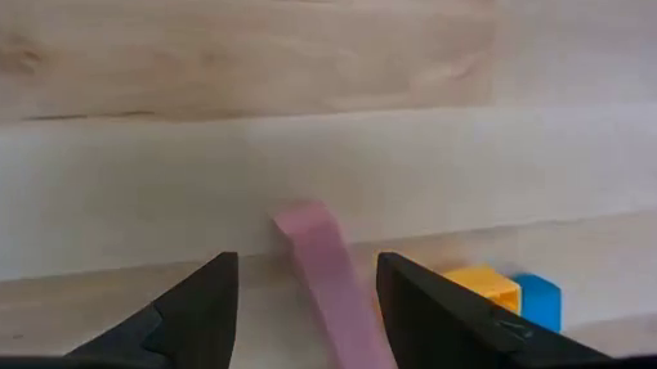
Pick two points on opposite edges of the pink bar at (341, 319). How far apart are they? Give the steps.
Actual span ≈ 1.8 cm
Edges: (324, 327), (371, 306)
Span in the image = √((371 − 324)² + (327 − 306)²) = 51 px
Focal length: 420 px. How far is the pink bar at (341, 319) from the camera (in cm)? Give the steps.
Depth = focal length × actual span / span in the image = 420 × 1.8 / 51 = 14.8 cm
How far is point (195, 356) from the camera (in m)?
0.068
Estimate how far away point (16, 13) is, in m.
0.111
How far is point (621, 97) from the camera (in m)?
0.152
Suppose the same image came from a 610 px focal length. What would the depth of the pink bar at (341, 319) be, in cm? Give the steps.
Depth = focal length × actual span / span in the image = 610 × 1.8 / 51 = 21.5 cm
